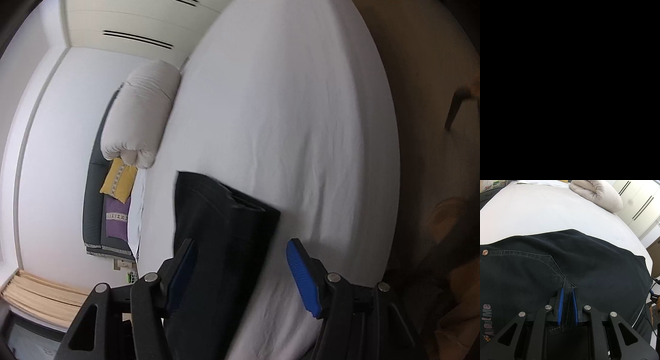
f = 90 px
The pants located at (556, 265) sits 147 mm from the camera.
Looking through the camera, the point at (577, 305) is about 90 mm away.
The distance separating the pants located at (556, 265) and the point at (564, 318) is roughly 87 mm.
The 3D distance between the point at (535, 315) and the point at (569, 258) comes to 113 mm.
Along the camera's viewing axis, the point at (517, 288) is 106 mm out.
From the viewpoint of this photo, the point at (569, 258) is 157 mm away.
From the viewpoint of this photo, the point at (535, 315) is 73 mm away.
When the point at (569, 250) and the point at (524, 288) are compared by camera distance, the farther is the point at (569, 250).
